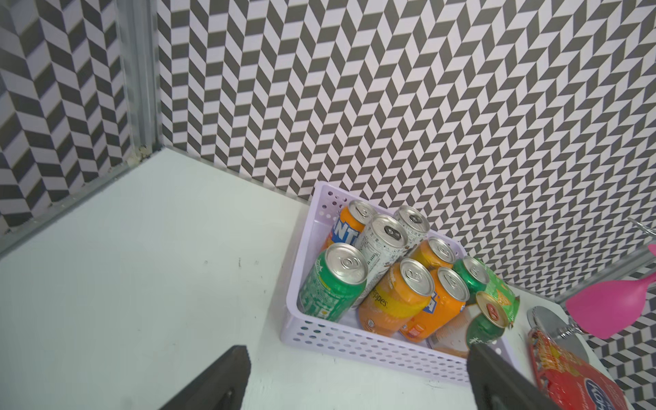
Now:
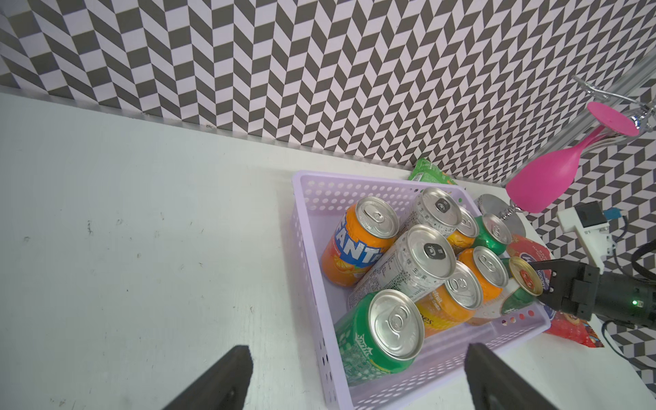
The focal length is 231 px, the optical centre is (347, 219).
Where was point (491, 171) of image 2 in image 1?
[544, 284]
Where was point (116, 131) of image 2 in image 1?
[257, 194]
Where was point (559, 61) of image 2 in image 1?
[611, 200]
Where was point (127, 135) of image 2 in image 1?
[263, 198]
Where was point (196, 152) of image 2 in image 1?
[302, 217]
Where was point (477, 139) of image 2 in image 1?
[531, 252]
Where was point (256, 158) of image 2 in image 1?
hidden
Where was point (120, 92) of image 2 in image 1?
[264, 169]
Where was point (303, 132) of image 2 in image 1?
hidden
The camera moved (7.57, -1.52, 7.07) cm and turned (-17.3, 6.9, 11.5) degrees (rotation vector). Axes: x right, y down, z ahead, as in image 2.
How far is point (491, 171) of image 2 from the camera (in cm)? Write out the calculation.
Same point in image 1: (544, 284)
Lens distortion: small
With the camera's turn undone = (544, 284) rotated by (17.3, -6.9, -11.5) degrees = (500, 177)
Parallax in x = 500 − 491 = 9 px, too small to triangulate
Depth by eye ≈ 70.1 cm
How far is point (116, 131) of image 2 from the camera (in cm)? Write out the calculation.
Same point in image 1: (257, 194)
Lens distortion: small
With the camera's turn undone = (257, 194) rotated by (17.3, -6.9, -11.5) degrees = (204, 140)
Parallax in x = 204 − 116 = 88 px
Pixels from centre = 204 − 347 = -143 px
Depth = (focal length × move right − pixels from centre × move ahead) / parallax = (231 × 7.57 − (-143) × 7.07) / 88 = (1748.67 − (-1011.01)) / 88 = 2759.68 / 88 = 31.4 cm
